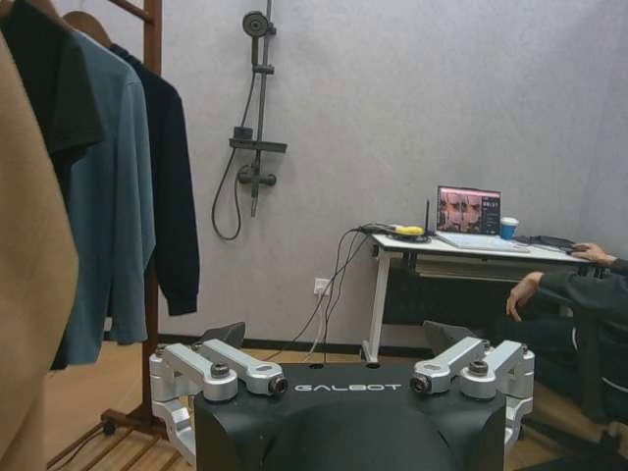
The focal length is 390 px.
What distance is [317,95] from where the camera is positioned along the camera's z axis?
6.366ft

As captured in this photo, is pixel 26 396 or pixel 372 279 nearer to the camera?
pixel 26 396

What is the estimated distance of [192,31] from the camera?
184.5 cm

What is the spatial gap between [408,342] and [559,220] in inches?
42.90

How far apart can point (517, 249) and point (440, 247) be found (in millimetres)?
381

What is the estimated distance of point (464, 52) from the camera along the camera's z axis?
194.7cm

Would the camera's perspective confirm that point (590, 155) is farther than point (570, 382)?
Yes

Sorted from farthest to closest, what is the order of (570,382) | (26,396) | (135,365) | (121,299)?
(135,365)
(570,382)
(121,299)
(26,396)

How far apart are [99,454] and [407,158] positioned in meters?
1.82

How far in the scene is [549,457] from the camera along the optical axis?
4.788 ft

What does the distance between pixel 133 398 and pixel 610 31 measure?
9.486ft

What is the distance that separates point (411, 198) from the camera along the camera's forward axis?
6.795 feet

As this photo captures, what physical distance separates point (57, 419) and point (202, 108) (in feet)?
4.84

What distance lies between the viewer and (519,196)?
2107mm

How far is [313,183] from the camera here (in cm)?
202.2

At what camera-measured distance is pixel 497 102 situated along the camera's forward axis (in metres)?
2.00

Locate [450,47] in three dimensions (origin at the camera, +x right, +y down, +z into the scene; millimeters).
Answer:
(682, -977, 1939)

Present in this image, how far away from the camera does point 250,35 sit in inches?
67.37

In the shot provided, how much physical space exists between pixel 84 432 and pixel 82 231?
3.392 ft

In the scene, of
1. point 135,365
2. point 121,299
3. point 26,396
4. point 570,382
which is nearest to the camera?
point 26,396

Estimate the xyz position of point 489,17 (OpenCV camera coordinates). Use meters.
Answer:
(0.871, -1.124, 1.924)

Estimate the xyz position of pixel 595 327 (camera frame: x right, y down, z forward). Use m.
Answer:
(0.789, 0.244, 1.082)
